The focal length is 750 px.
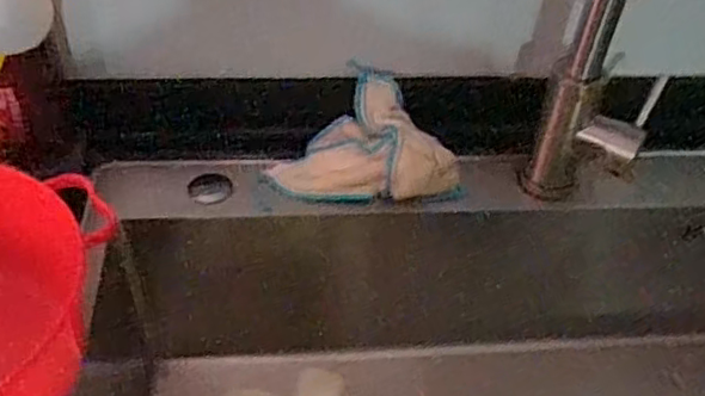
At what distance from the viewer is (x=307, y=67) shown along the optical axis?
672 mm

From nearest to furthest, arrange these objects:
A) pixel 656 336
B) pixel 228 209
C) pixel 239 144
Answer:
pixel 228 209 → pixel 239 144 → pixel 656 336

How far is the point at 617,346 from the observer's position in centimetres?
81.3

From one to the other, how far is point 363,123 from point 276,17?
119 millimetres

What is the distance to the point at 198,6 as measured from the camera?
0.645m

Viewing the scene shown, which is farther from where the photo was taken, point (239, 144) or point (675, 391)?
point (675, 391)

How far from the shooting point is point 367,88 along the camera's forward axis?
654mm

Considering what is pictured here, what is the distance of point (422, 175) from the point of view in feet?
2.017

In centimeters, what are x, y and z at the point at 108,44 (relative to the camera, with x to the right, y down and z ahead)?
(-20.6, -13.0, 63.5)

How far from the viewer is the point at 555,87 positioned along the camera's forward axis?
1.949 feet

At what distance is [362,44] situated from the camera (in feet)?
2.156

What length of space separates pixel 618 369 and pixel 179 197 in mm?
507

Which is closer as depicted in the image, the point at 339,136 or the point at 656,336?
the point at 339,136

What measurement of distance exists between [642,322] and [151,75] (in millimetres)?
550

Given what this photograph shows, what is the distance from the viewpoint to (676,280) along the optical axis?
75.2cm

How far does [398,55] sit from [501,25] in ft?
0.299

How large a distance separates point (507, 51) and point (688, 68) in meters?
0.170

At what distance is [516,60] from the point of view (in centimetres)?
66.2

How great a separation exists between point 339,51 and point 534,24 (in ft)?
0.557

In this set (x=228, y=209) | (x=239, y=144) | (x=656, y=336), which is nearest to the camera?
(x=228, y=209)

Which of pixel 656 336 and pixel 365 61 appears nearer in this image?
pixel 365 61

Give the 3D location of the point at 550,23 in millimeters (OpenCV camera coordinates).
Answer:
(168, -149, 639)

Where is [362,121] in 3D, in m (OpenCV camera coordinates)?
(0.009, -0.067, 0.659)
